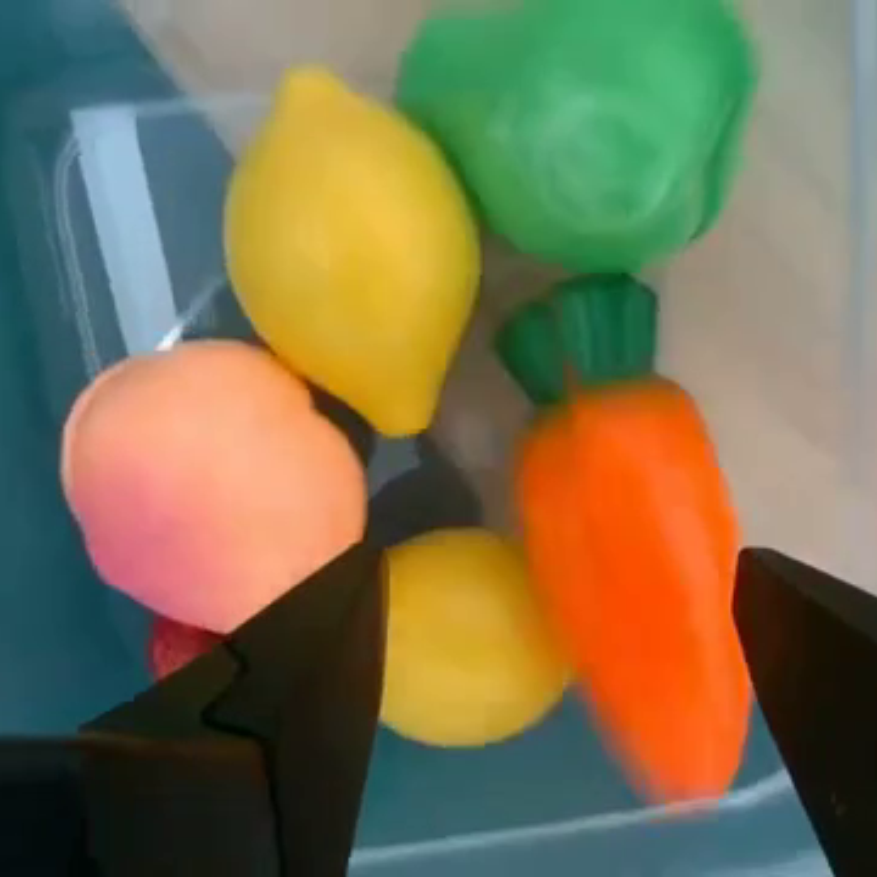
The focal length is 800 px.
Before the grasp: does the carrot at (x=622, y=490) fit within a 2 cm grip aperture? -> No.
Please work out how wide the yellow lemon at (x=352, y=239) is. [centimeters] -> 4.3
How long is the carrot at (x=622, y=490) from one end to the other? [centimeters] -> 9.9
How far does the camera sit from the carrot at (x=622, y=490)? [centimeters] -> 13.5
